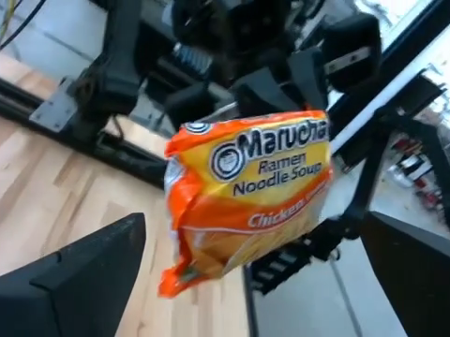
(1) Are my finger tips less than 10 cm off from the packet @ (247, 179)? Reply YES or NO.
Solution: YES
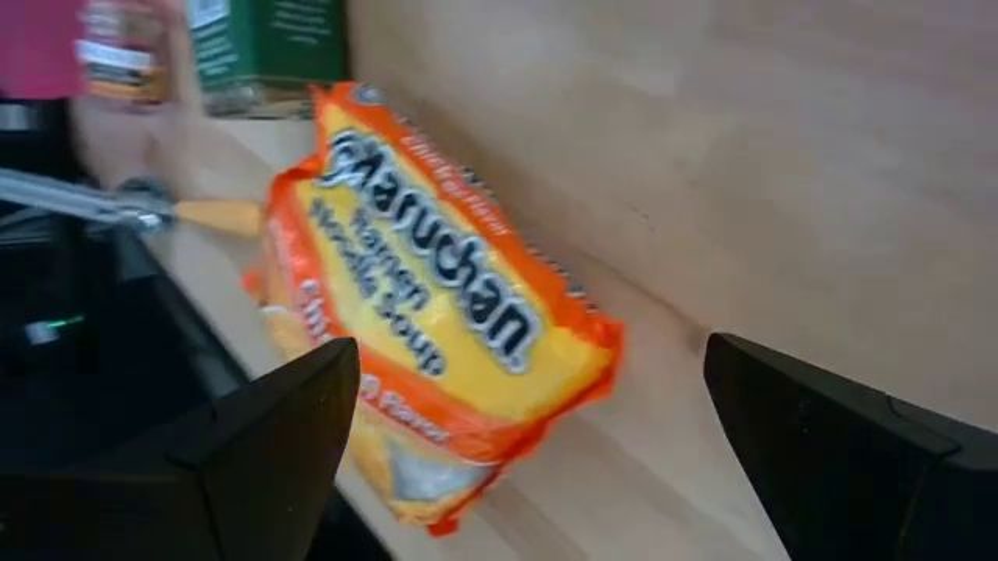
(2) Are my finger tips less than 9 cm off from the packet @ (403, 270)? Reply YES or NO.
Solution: YES
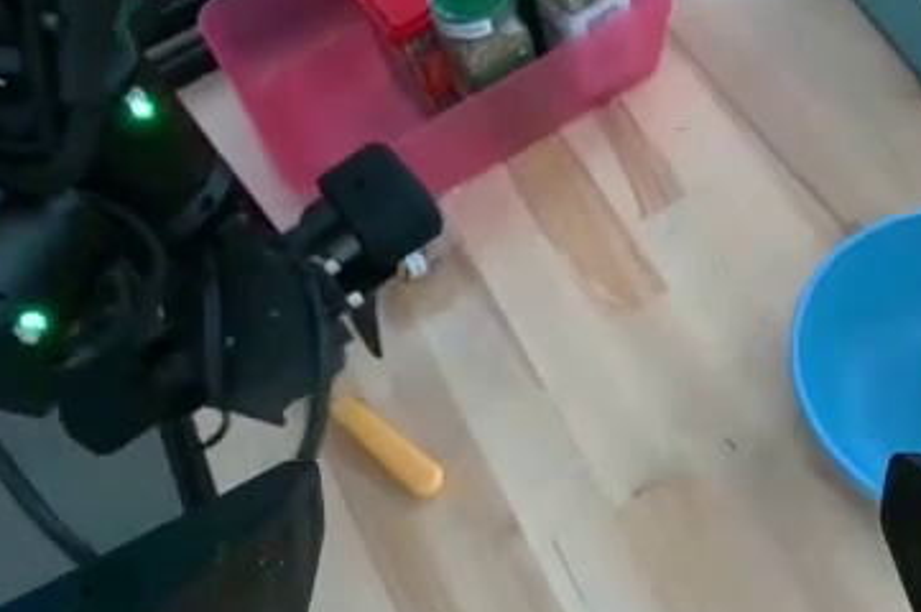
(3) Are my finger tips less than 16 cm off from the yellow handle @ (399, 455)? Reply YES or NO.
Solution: NO
